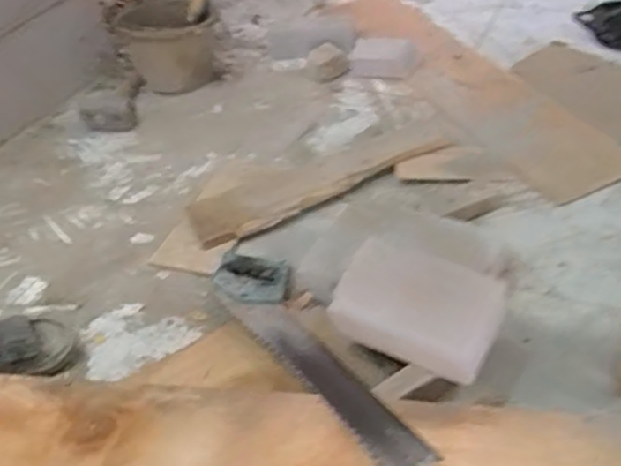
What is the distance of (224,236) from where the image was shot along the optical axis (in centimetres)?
113.6

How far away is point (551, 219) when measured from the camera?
1085mm

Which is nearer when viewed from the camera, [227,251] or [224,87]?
[227,251]

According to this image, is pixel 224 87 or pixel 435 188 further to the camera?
pixel 224 87

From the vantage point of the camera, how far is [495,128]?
52.77 inches

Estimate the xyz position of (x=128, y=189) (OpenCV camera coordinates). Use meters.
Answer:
(-0.348, -0.083, 1.299)

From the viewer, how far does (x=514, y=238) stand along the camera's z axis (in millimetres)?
1042

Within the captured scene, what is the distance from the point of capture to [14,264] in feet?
3.864

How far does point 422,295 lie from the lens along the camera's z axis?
2.640ft

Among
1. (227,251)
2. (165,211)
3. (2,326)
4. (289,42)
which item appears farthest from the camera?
(289,42)

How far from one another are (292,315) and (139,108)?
29.73 inches

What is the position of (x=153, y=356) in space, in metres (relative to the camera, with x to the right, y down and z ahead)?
(-0.228, 0.180, 0.983)

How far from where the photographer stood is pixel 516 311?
0.949 meters

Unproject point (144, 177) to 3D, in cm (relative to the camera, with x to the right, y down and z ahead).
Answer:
(-32.3, -10.8, 132.2)

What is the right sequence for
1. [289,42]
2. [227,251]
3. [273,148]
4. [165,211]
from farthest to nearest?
[289,42] > [273,148] > [165,211] > [227,251]

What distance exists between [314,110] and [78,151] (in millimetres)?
503

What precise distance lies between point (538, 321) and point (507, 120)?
0.604m

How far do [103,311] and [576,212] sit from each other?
31.28 inches

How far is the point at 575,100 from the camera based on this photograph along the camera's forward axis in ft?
4.443

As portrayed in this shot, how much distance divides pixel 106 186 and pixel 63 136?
0.688 ft

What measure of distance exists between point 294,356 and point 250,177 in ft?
1.573

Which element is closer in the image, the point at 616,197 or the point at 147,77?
the point at 616,197

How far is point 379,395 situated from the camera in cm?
81.0
